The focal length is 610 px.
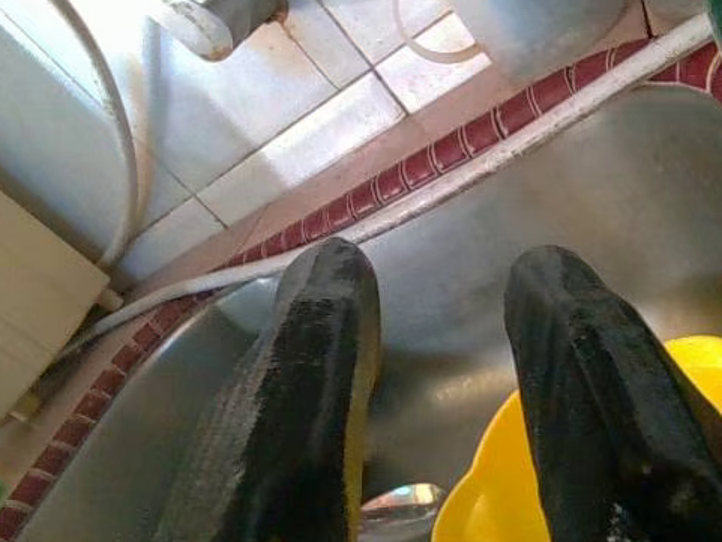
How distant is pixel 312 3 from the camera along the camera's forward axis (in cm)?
34.1

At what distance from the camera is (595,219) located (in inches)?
10.53

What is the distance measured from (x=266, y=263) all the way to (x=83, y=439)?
0.527 ft

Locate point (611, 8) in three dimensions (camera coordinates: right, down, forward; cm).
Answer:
(10.6, -11.1, 24.1)

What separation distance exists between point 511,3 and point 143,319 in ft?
1.094

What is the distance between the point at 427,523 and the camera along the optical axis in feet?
1.134

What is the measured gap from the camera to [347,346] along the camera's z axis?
6.9cm

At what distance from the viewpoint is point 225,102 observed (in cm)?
40.7

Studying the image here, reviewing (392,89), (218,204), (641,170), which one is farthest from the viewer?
(218,204)

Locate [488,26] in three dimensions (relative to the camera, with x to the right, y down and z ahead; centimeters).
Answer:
(5.7, -11.0, 26.1)

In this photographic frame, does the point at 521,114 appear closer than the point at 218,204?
Yes

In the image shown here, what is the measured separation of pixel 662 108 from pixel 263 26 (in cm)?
24.3

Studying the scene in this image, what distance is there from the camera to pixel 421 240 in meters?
0.311

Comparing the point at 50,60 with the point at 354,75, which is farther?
the point at 50,60

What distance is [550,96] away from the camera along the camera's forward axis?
0.825 feet

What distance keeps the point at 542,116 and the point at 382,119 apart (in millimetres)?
153

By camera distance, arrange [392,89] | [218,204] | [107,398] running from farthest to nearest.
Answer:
[218,204] > [107,398] > [392,89]

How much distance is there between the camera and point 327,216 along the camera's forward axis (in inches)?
13.66

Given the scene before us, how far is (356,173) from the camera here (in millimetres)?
362

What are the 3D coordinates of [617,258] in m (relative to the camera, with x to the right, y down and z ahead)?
(0.123, -0.006, 0.281)

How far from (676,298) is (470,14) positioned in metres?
0.165

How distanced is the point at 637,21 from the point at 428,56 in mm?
135

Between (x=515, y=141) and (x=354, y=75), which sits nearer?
(x=515, y=141)
